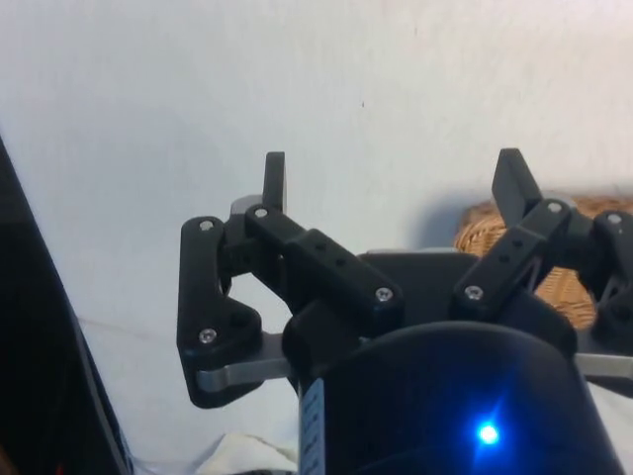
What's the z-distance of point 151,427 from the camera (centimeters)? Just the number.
81.8
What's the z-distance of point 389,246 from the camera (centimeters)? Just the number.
60.0
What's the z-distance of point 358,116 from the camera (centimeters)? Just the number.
49.5
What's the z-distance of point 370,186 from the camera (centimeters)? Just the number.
54.7
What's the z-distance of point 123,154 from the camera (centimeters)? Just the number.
51.3
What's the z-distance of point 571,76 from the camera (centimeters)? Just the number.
47.9
